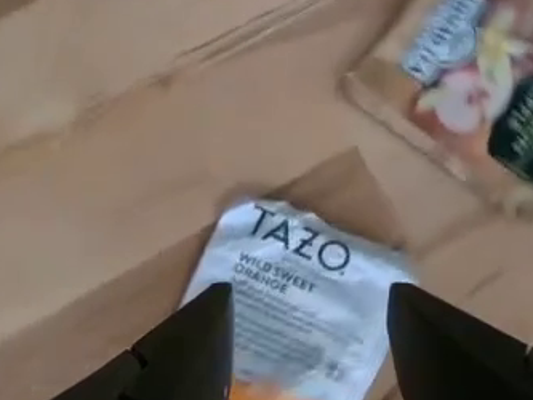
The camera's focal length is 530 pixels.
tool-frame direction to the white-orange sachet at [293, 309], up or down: down
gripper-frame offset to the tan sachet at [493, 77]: 6.2 cm right, 3.8 cm up and 8.1 cm forward
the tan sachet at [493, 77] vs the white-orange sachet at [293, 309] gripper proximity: white-orange sachet
